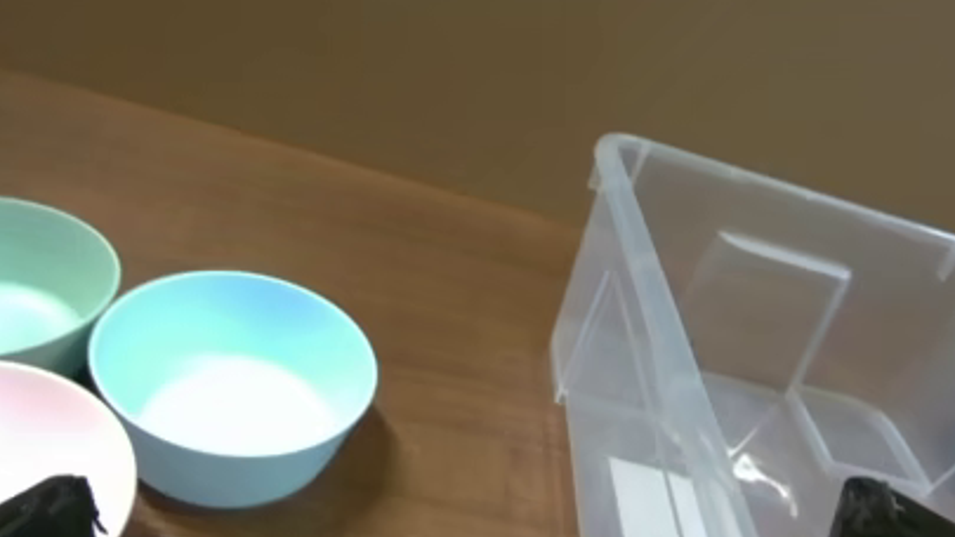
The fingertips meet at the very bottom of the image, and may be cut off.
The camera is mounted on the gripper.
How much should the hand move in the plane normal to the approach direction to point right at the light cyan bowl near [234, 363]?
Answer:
Left 117 mm / down 148 mm.
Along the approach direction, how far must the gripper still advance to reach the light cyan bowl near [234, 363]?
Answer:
245 mm.
